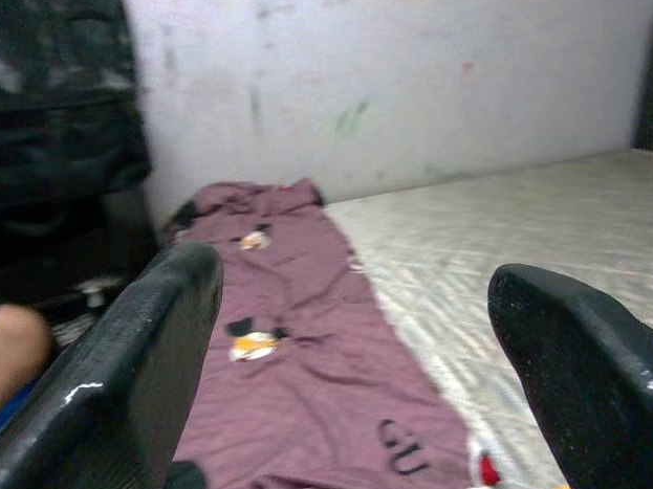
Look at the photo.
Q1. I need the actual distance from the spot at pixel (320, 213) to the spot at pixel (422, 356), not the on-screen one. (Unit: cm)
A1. ~65.8 centimeters

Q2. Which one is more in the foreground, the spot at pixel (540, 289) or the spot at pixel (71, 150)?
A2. That's the spot at pixel (540, 289).

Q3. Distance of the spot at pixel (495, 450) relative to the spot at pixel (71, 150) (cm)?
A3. That's roughly 93.6 centimeters.

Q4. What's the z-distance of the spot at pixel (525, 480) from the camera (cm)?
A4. I'd estimate 47.8 centimeters.

